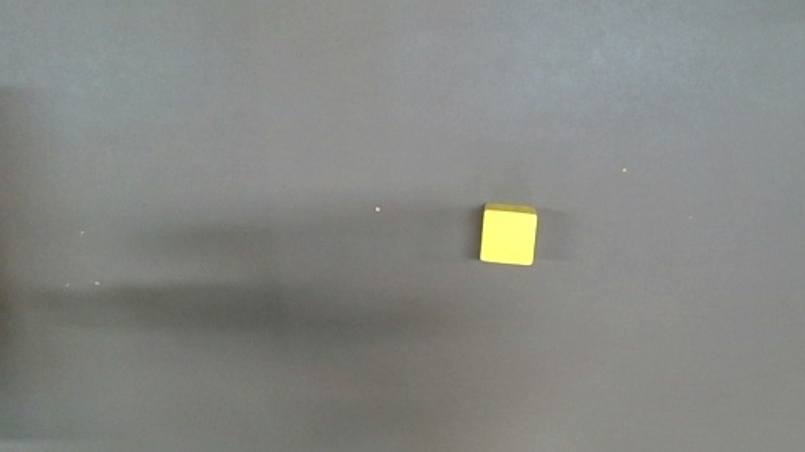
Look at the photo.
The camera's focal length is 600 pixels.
Measured across, the block comes to 2 inches.
